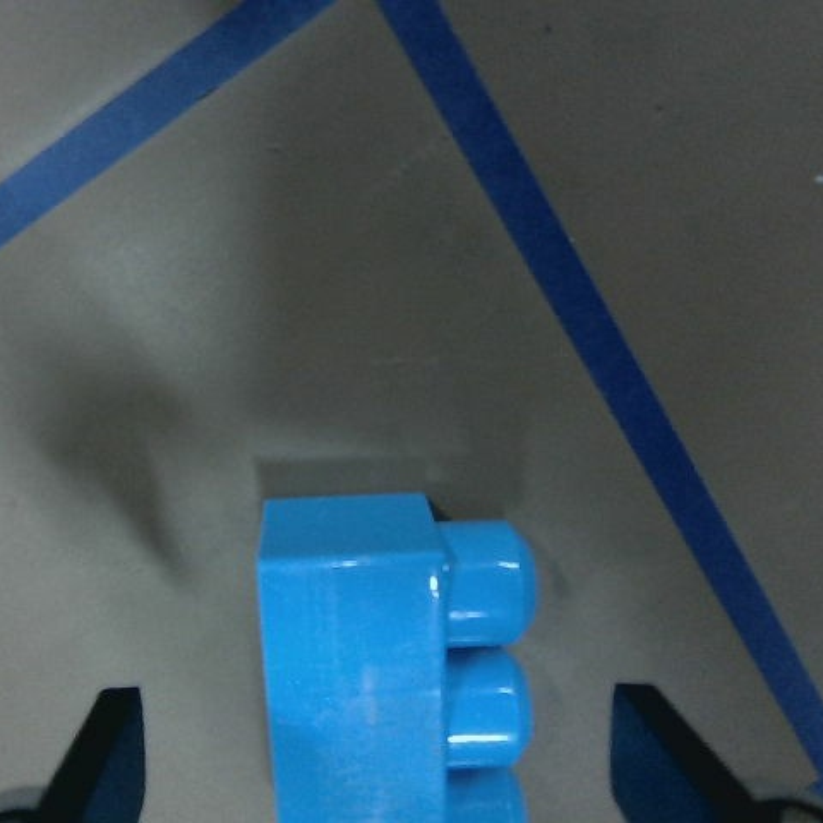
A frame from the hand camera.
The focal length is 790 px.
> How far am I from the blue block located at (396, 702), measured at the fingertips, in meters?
0.016 meters
